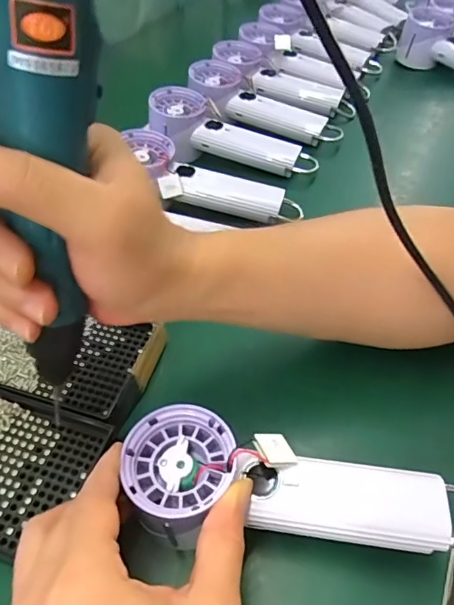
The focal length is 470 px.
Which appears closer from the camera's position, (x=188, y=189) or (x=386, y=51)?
(x=188, y=189)

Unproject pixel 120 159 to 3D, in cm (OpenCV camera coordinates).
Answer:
(-4.9, -6.6, 21.7)

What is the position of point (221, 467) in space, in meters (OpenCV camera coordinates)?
(-0.003, 0.090, 0.256)

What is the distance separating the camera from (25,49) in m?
0.16

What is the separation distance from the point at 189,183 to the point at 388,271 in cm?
23.6

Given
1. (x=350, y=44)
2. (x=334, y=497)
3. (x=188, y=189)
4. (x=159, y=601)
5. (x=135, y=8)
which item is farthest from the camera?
(x=135, y=8)

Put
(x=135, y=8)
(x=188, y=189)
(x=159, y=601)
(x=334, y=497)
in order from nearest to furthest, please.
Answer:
(x=159, y=601) → (x=334, y=497) → (x=188, y=189) → (x=135, y=8)

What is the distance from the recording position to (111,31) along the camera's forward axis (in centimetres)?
163.9

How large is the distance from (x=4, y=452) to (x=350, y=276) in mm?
246

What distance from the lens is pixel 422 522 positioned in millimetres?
245

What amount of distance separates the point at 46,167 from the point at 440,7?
767mm

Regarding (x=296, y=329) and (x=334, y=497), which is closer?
(x=334, y=497)

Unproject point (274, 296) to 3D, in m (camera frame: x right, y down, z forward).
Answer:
(0.027, -0.003, 0.271)

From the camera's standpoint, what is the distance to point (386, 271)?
0.29 metres

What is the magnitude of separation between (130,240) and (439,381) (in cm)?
25.8

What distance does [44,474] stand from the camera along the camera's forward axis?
294mm

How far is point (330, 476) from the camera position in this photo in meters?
0.26

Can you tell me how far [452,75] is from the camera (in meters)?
0.67

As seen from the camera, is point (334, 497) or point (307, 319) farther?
point (307, 319)

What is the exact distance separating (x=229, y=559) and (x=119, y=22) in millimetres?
1766

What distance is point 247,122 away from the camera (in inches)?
22.45

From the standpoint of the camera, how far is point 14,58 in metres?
0.16

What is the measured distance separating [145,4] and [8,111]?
1564mm
